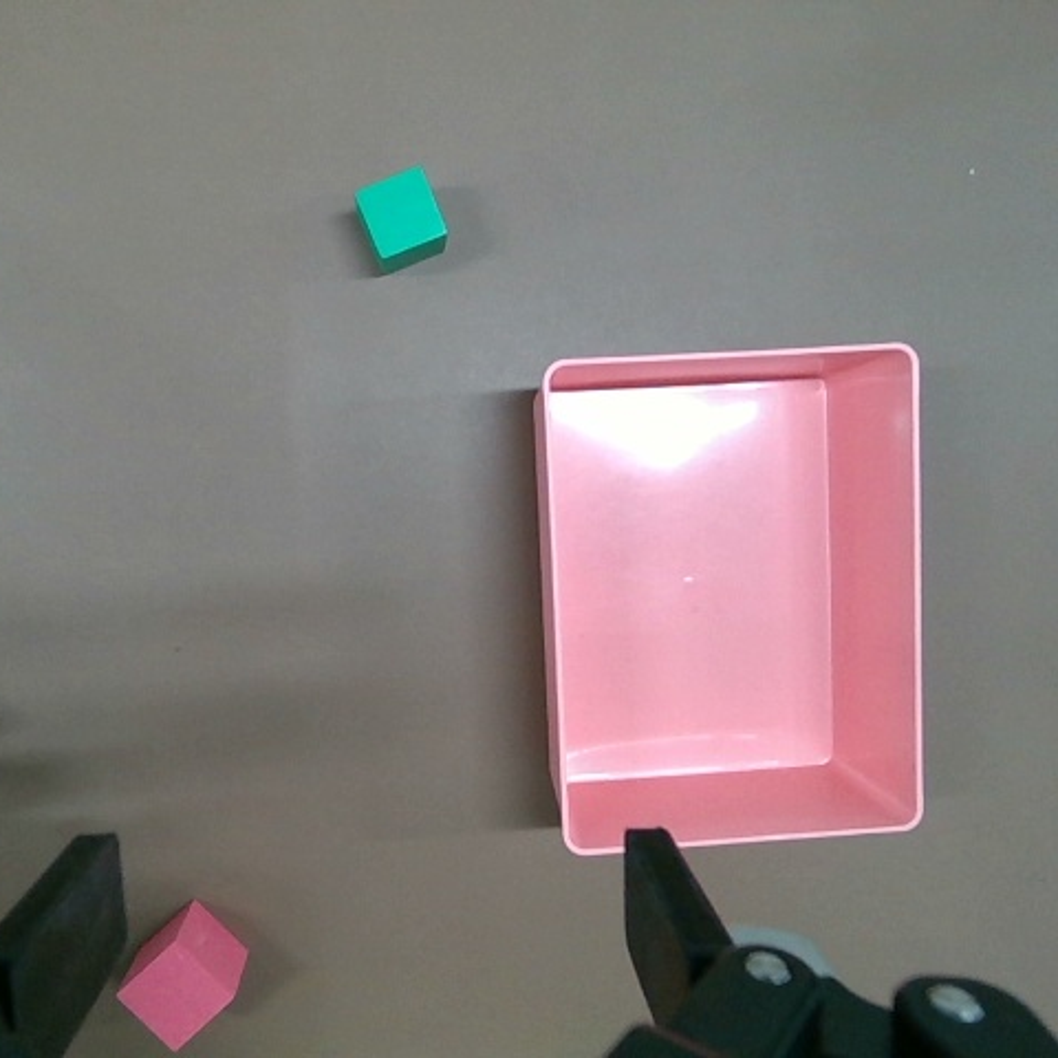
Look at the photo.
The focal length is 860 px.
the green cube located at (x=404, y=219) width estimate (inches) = 2.1
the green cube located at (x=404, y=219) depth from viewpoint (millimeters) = 572
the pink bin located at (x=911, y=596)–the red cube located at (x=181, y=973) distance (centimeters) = 56.7
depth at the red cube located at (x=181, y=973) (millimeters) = 597
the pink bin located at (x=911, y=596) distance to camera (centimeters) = 57.2
